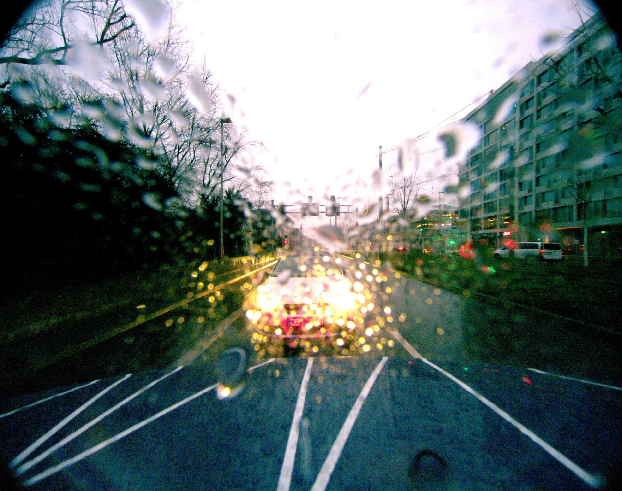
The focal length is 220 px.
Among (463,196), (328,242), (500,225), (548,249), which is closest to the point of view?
(548,249)

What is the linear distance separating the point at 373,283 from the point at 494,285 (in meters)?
4.17

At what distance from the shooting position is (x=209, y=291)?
7937 millimetres

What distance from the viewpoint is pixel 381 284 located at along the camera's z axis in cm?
887

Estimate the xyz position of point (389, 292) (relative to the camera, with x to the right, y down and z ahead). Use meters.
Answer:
(2.65, 1.52, 7.51)

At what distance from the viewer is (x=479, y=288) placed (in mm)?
7021

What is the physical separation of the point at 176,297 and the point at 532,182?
5374 cm

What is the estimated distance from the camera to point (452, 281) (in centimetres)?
855

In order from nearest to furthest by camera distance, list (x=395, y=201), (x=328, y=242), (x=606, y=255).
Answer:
(x=395, y=201) → (x=606, y=255) → (x=328, y=242)

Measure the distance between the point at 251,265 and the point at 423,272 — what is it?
37.8 feet

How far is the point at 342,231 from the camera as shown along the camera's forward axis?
43.6 metres

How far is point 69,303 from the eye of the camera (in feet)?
13.5

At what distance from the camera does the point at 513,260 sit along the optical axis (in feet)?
61.0

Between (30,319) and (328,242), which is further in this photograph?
(328,242)

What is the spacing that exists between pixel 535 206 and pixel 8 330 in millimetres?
54756

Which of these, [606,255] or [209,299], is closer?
[209,299]

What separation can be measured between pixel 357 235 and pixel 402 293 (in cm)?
2189

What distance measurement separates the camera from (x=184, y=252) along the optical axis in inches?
560

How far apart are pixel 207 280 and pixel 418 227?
33.0 meters

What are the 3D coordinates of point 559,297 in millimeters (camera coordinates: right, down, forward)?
(6732, 1352, 5959)

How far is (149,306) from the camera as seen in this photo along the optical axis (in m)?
6.04

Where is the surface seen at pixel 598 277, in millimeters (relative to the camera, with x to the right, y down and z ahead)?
(11946, 1251, 9111)

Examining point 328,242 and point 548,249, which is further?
point 328,242
